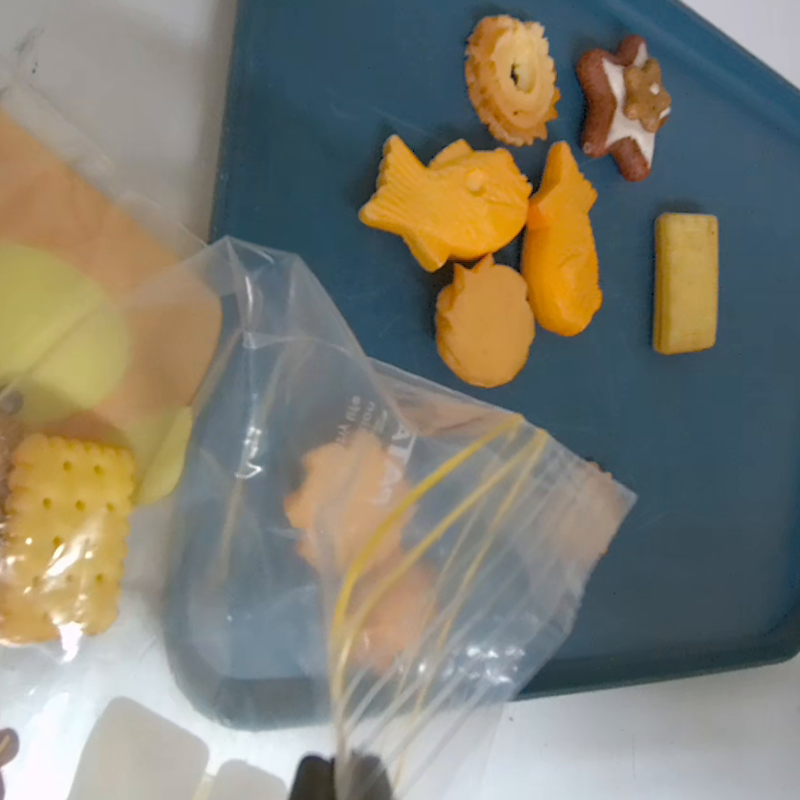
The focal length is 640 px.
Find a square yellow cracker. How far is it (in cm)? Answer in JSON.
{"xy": [68, 482], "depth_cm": 15.7}
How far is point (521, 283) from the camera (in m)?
0.222
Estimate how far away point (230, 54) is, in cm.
17.9
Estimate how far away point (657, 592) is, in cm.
30.0
